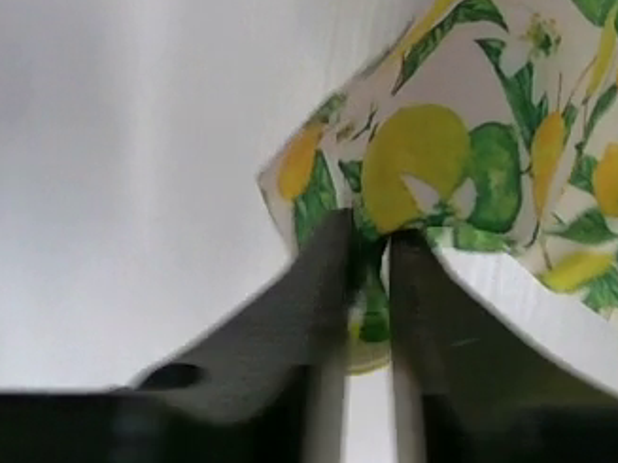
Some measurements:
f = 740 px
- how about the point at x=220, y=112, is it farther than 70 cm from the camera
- nope
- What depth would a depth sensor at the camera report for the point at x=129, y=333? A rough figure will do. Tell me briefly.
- It's roughly 34 cm from the lens.
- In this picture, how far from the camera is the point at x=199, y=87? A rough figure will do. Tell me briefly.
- It's roughly 30 cm from the lens.
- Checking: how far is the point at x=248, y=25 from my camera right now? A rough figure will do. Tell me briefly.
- 29 cm or so.
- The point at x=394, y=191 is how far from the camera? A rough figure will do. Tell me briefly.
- I'd estimate 15 cm.
